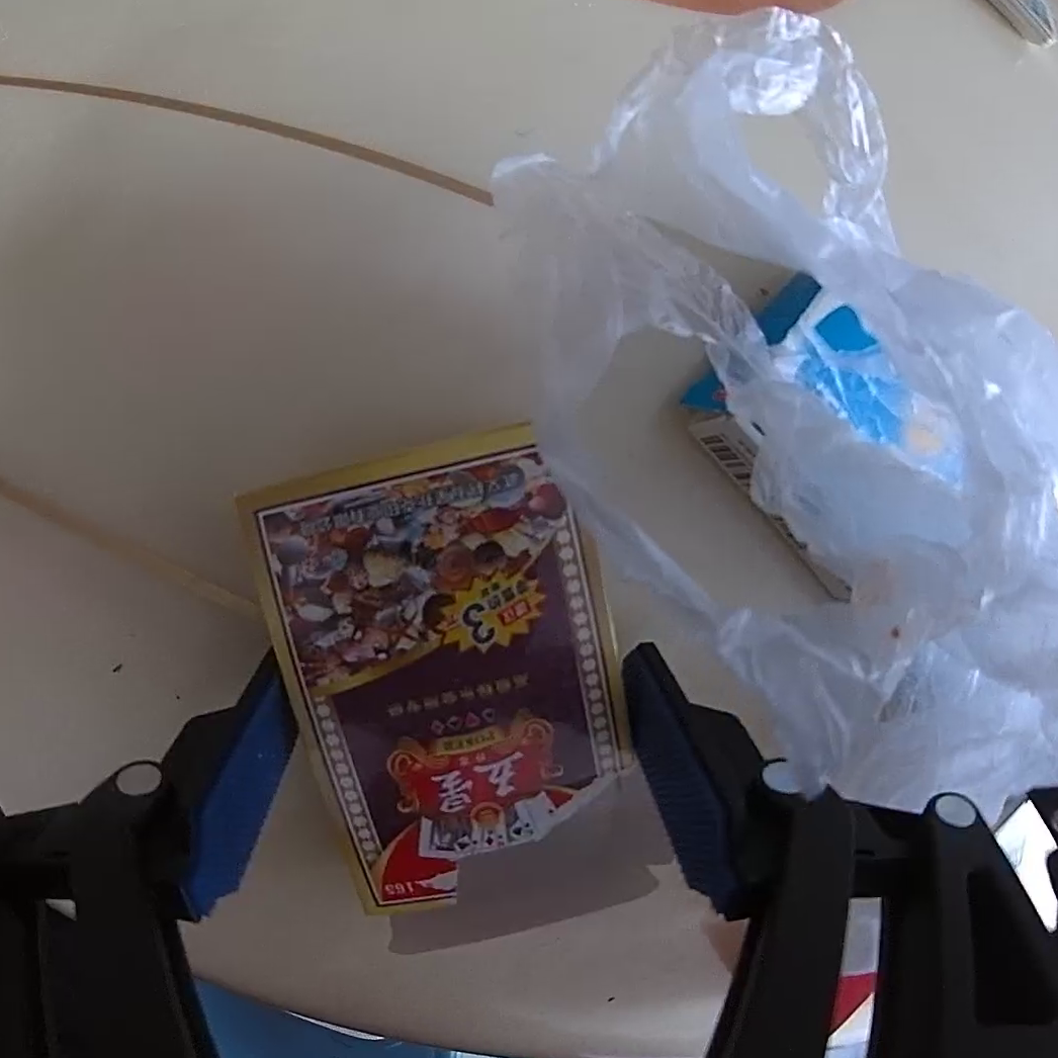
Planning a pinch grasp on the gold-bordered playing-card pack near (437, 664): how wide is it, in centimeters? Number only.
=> 5.7
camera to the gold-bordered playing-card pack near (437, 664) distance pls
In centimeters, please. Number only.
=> 10.3
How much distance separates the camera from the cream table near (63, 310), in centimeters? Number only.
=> 11.6
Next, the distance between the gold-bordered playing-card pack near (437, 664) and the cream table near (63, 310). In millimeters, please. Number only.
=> 113
